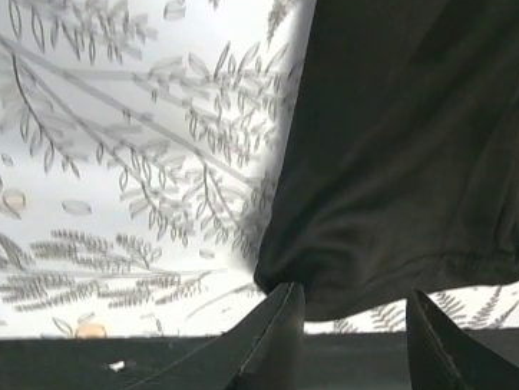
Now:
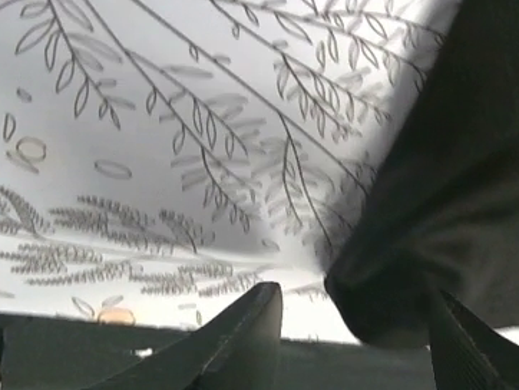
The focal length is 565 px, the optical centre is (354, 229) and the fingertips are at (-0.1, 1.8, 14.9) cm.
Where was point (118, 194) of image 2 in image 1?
[82, 226]
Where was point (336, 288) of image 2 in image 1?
[262, 280]
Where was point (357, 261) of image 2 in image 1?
[273, 256]
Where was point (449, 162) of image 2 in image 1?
[324, 169]
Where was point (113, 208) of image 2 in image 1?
[80, 238]
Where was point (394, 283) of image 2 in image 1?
[304, 267]
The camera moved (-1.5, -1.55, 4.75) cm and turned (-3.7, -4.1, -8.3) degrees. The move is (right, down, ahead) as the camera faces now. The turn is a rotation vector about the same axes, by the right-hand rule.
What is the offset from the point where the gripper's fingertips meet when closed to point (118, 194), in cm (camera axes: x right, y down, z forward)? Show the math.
Match in image 1: (82, 226)
Lens distortion: small
Corrected for the turn = (82, 226) rotated by (3.7, 4.1, 8.3) degrees = (135, 155)
Parallax in y = 155 - 194 = -39 px
Pixels from centre = 155 - 229 = -74 px
Depth = (focal length * move down - pixels from centre * move ahead) / parallax = (565 * (-1.55) - (-74) * 4.75) / (-39) = (-875.75 - (-351.5)) / (-39) = -524.25 / (-39) = 13.4 cm
Right of the camera = (x - centre x) * depth / focal length = (118 - 354) * 13.4 / 565 = -5.6 cm
Down from the camera = (y - centre y) * depth / focal length = (194 - 229) * 13.4 / 565 = -0.8 cm
Offset = (right, down, depth) - fingertips = (-5.6, -0.8, 13.4) - (-0.1, 1.8, 14.9) = (-5.5, -2.6, -1.5) cm
Would closing now pinch that exact spot? no
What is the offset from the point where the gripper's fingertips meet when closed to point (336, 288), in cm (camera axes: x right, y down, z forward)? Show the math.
Match in image 1: (262, 280)
Lens distortion: small
Corrected for the turn = (262, 280) rotated by (3.7, 4.1, 8.3) degrees = (300, 232)
Parallax in y = 232 - 288 = -56 px
Pixels from centre = 232 - 229 = 3 px
Depth = (focal length * move down - pixels from centre * move ahead) / parallax = (565 * (-1.55) - 3 * 4.75) / (-56) = (-875.75 - 14.25) / (-56) = -890 / (-56) = 15.9 cm
Right of the camera = (x - centre x) * depth / focal length = (336 - 354) * 15.9 / 565 = -0.5 cm
Down from the camera = (y - centre y) * depth / focal length = (288 - 229) * 15.9 / 565 = 1.7 cm
Offset = (right, down, depth) - fingertips = (-0.5, 1.7, 15.9) - (-0.1, 1.8, 14.9) = (-0.4, -0.1, 1.0) cm
Would closing now pinch that exact spot? maybe
